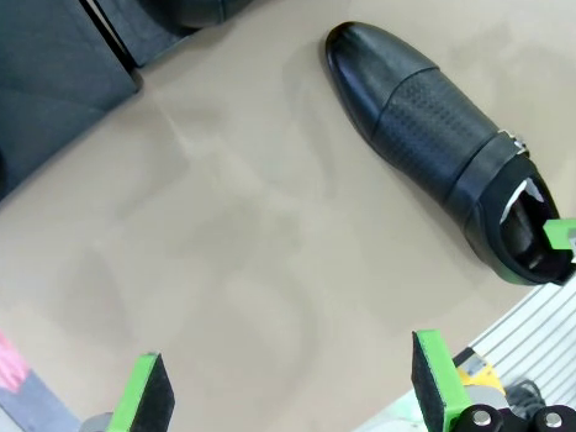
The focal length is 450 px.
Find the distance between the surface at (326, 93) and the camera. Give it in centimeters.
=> ~35.6 centimeters
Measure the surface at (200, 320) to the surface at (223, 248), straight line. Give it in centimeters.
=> ~6.6 centimeters
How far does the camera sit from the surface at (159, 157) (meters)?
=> ~0.342 meters
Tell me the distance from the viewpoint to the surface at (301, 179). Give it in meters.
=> ~0.365 meters
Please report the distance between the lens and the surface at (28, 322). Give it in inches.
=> ~13.5 inches
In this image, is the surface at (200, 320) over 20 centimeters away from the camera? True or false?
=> True
